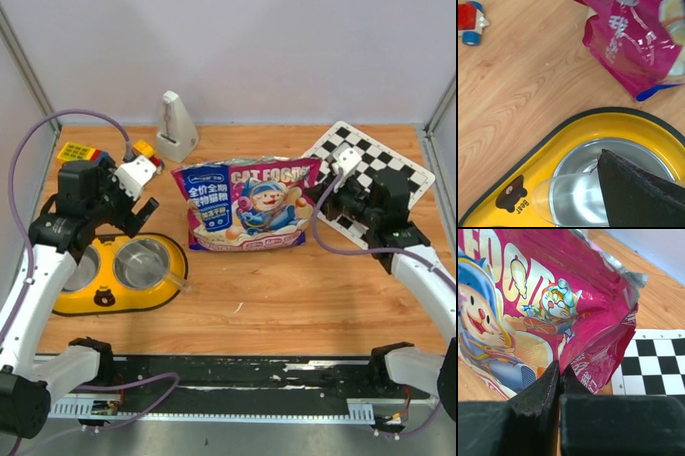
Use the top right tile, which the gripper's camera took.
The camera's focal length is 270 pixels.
- Please tell me the depth of point (x=534, y=100) as seen from the camera. Round it. Say it as you would aloud.
- thirty-nine centimetres
- So is the yellow double-bowl feeder at pixel (x=546, y=158) further from the camera than 10 centimetres, would you say?
- yes
- what depth is point (x=663, y=148) at
Round it. Say it as you would aloud.
- thirty-two centimetres
- 17 centimetres — is point (x=479, y=137) closer than that to the camera?
- no
- I want the one farther from the camera, point (x=477, y=108) or point (x=490, y=226).
- point (x=477, y=108)
